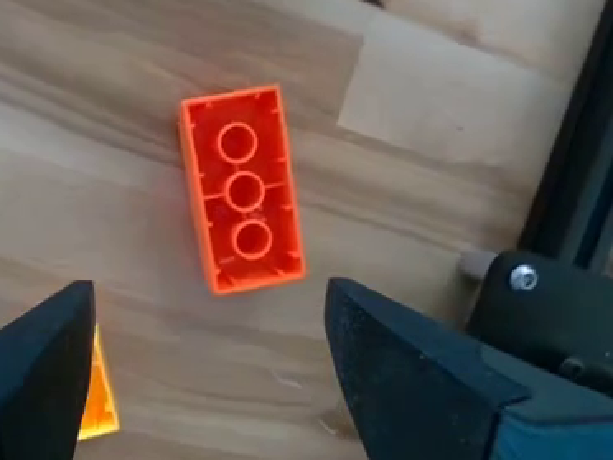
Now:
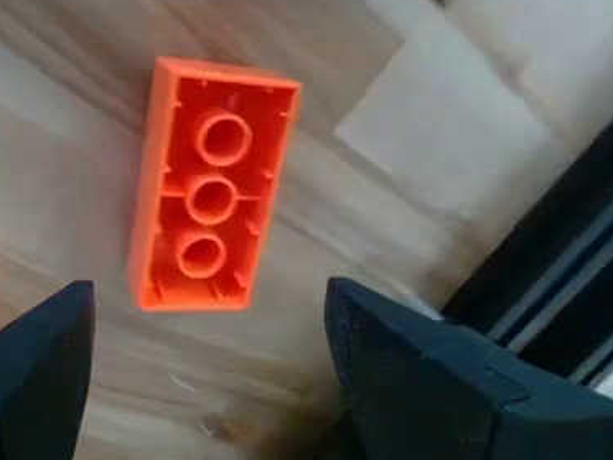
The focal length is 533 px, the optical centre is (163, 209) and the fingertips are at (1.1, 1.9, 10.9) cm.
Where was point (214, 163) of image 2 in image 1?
[235, 162]
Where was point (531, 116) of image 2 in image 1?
[508, 64]
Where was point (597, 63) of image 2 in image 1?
[544, 6]
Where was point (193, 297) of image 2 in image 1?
[258, 277]
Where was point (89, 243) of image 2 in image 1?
[170, 263]
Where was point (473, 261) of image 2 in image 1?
[522, 204]
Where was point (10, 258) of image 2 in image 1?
[112, 290]
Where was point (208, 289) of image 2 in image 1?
[269, 269]
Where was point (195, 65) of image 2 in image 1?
[200, 97]
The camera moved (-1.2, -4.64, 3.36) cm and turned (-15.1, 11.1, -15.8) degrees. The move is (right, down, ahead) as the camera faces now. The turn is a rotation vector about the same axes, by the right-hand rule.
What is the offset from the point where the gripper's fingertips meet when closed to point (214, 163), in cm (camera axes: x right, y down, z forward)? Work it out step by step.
Same point in image 1: (235, 162)
Lens distortion: small
With the camera's turn undone = (235, 162) rotated by (15.1, -11.1, 15.8) degrees = (164, 25)
Parallax in y = 25 - 163 = -138 px
Pixels from centre = 25 - 209 = -184 px
Depth = (focal length * move down - pixels from centre * move ahead) / parallax = (533 * (-4.64) - (-184) * 3.36) / (-138) = (-2473.12 - (-618.24)) / (-138) = -1854.88 / (-138) = 13.4 cm
Right of the camera = (x - centre x) * depth / focal length = (214 - 163) * 13.4 / 533 = 1.3 cm
Down from the camera = (y - centre y) * depth / focal length = (163 - 209) * 13.4 / 533 = -1.2 cm
Offset = (right, down, depth) - fingertips = (1.3, -1.2, 13.4) - (1.1, 1.9, 10.9) = (0.2, -3.1, 2.5) cm
If I closed now, would that point be between the fingertips? no
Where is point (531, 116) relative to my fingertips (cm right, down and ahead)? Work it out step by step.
Same point in image 1: (508, 64)
Lens distortion: small
With the camera's turn undone = (508, 64) rotated by (15.1, -11.1, 15.8) degrees = (442, 14)
Parallax in y = 14 - 116 = -102 px
Pixels from centre = 14 - 209 = -195 px
Depth = (focal length * move down - pixels from centre * move ahead) / parallax = (533 * (-4.64) - (-195) * 3.36) / (-102) = (-2473.12 - (-655.2)) / (-102) = -1817.92 / (-102) = 17.8 cm
Right of the camera = (x - centre x) * depth / focal length = (531 - 163) * 17.8 / 533 = 12.3 cm
Down from the camera = (y - centre y) * depth / focal length = (116 - 209) * 17.8 / 533 = -3.1 cm
Offset = (right, down, depth) - fingertips = (12.3, -3.1, 17.8) - (1.1, 1.9, 10.9) = (11.2, -5.0, 6.9) cm
If I closed now, would that point be between the fingertips? no
